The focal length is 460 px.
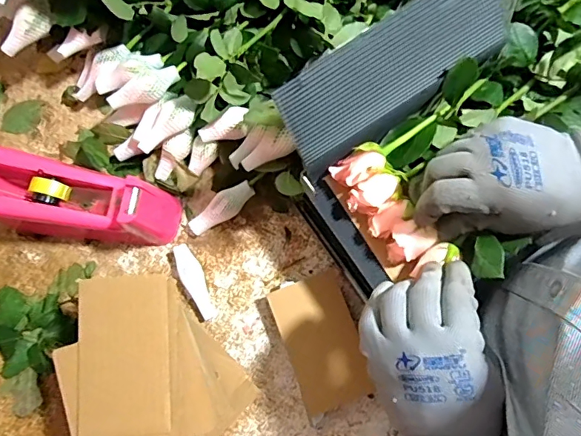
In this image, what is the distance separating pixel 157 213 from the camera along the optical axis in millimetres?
490

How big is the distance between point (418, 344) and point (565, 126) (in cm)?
25.8

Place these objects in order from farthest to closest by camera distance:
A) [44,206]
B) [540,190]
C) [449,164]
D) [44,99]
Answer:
[44,99], [44,206], [449,164], [540,190]

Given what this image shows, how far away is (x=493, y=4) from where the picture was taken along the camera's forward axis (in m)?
0.380

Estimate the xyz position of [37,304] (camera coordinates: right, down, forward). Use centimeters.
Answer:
(-28.5, 9.7, 51.3)

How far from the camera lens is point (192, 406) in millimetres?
409

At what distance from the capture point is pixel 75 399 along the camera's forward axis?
398mm

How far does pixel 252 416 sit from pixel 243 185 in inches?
10.12

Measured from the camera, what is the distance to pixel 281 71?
0.525 metres

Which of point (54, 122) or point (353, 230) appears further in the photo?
point (54, 122)

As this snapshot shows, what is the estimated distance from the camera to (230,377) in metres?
0.457

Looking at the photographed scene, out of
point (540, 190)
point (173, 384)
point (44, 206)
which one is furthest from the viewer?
point (44, 206)

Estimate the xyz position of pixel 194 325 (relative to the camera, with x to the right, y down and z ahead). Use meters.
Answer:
(-0.094, 0.105, 0.449)

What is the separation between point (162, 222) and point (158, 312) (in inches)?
4.84

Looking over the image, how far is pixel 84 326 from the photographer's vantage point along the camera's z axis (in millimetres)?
408

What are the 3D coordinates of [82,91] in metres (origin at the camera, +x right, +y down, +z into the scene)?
(-0.247, -0.150, 0.543)

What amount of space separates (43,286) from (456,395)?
46.0cm

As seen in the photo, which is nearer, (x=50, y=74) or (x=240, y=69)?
(x=240, y=69)

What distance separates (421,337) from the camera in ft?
1.024

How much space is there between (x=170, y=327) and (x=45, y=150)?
300 millimetres

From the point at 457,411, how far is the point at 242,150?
0.335 m

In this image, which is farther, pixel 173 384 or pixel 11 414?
pixel 11 414

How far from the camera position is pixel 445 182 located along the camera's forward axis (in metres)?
0.339
